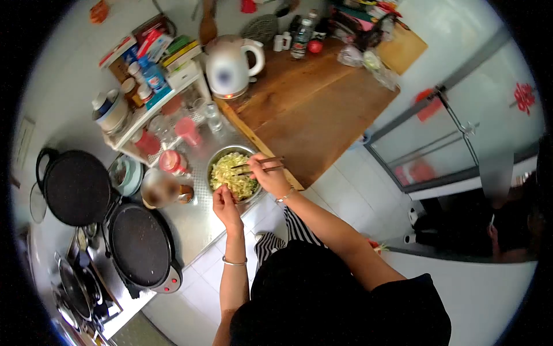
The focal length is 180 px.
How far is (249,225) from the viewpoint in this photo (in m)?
1.292

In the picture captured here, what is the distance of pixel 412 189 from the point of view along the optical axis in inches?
56.28

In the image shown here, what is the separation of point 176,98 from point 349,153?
1409mm

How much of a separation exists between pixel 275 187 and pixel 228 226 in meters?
0.148

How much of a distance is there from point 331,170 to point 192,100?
4.034 ft

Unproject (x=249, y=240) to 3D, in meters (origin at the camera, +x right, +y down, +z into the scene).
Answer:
(-0.243, 0.477, 1.272)

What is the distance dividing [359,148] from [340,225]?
137.0 cm

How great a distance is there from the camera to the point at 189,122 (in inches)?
21.52

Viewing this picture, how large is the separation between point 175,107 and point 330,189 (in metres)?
1.321

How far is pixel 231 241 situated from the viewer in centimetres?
39.4

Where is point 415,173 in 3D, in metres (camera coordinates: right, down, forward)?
(1.242, -0.037, 1.300)

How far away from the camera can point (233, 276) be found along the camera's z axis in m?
0.370

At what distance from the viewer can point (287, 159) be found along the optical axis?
644 mm

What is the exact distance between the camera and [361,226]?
1.521m

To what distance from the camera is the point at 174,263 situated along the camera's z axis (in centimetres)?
50.6

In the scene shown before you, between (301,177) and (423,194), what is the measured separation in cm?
158.2

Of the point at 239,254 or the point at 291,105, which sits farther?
the point at 291,105

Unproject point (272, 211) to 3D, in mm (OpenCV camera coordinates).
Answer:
(-68, 254, 1310)

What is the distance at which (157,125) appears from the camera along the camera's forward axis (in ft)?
1.805
